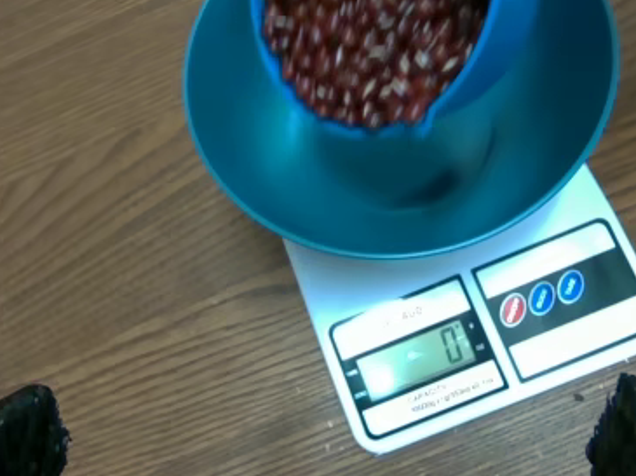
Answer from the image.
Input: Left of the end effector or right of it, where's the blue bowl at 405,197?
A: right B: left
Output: A
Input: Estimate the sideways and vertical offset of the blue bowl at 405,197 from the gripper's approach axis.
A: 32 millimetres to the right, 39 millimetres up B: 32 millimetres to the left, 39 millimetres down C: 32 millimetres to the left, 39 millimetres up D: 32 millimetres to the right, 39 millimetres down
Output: D
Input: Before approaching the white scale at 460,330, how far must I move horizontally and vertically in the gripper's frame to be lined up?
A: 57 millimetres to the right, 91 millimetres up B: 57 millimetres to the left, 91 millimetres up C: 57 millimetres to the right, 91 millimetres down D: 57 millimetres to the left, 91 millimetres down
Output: C
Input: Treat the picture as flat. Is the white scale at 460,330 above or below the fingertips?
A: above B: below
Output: A
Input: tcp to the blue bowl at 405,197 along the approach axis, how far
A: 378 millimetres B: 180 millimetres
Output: B
